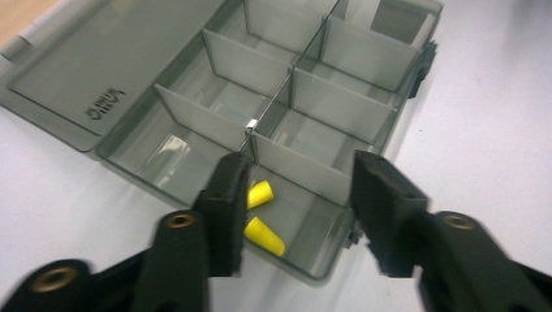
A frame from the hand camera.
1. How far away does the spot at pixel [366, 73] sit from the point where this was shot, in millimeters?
Its depth is about 206 mm.
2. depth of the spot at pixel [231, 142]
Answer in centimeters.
Its depth is about 17.8 cm.
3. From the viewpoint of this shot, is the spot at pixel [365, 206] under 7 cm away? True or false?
false
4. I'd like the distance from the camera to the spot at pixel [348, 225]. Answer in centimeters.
Depth: 13.1 cm.
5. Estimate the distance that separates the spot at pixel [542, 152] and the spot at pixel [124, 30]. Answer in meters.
About 0.326 m apart.
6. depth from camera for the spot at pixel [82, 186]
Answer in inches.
It's 7.1 in away.
